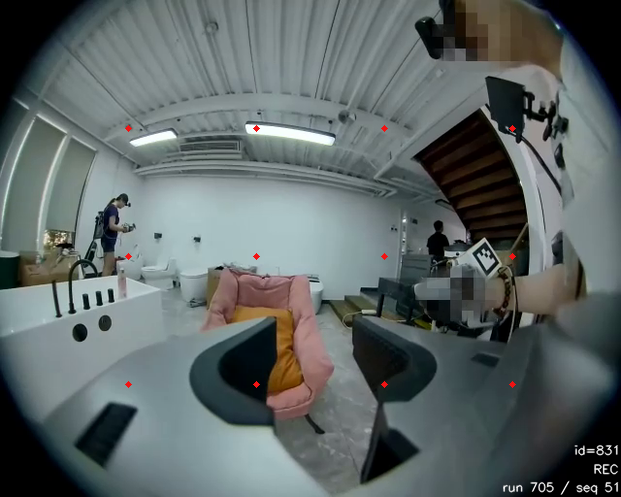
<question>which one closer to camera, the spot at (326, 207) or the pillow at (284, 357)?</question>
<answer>pillow at (284, 357)</answer>
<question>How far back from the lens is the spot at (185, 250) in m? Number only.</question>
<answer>2.50</answer>
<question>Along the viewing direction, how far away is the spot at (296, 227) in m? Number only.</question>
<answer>2.87</answer>
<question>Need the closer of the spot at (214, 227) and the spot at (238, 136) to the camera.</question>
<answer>spot at (238, 136)</answer>
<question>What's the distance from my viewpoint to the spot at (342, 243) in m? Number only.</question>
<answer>2.99</answer>
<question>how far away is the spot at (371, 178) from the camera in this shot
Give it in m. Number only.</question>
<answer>2.72</answer>
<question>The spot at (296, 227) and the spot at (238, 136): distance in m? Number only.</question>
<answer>2.00</answer>
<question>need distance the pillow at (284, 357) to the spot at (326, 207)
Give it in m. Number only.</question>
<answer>2.78</answer>
